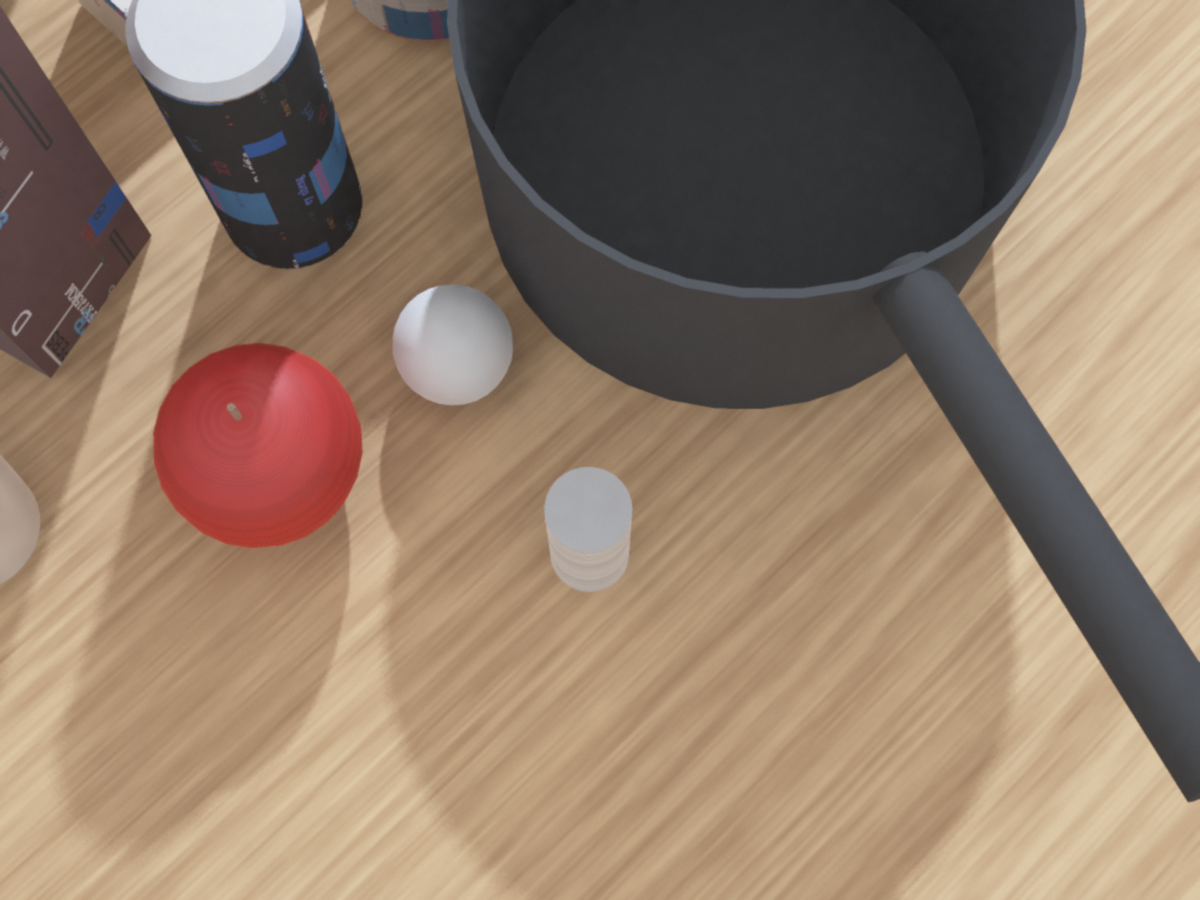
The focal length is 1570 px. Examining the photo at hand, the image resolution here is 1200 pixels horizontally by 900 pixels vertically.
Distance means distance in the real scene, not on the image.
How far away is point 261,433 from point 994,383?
229 millimetres

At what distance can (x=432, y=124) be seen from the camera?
60.8cm

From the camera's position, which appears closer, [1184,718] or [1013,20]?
[1184,718]

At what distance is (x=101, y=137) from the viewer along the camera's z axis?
1.990 feet

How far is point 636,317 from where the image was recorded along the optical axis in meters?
0.505

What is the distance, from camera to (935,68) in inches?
24.02

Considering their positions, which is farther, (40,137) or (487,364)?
(487,364)

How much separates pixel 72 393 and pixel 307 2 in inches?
7.13

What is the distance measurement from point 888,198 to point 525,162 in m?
0.138

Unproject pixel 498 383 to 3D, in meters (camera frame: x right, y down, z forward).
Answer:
(-0.036, -0.024, 0.557)

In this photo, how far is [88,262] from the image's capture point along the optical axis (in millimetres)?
561

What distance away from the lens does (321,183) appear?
1.770 ft

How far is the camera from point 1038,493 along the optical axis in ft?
1.420

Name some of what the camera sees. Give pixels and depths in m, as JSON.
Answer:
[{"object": "can", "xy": [252, 122], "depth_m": 0.482}, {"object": "ball", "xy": [452, 344], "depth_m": 0.538}]

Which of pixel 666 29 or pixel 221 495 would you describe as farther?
pixel 666 29

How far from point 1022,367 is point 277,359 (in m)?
0.269

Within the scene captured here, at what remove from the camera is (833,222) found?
59.2cm

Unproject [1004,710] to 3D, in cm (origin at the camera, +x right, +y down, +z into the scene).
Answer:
(14.0, 9.0, 54.4)
